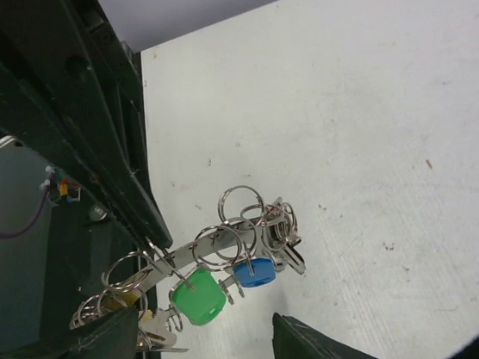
> I'm about to grab the green key at pixel (201, 304). How wide is it? In millimeters, please.
19 millimetres
> Looking at the blue key at pixel (264, 268), how wide is it? In millimeters, please.
18 millimetres
> Distance between the blue key at pixel (264, 268) and the green key at pixel (201, 304) please
A. 33 millimetres
B. 57 millimetres
C. 19 millimetres
D. 11 millimetres
A. 33 millimetres
> What is the distance between the camera and the green key at pixel (201, 304)?
A. 144 millimetres
B. 218 millimetres
C. 330 millimetres
A. 144 millimetres
> Estimate how far from the lens the blue key at pixel (264, 268) is.
A. 557 millimetres
B. 1055 millimetres
C. 156 millimetres
D. 295 millimetres
C. 156 millimetres
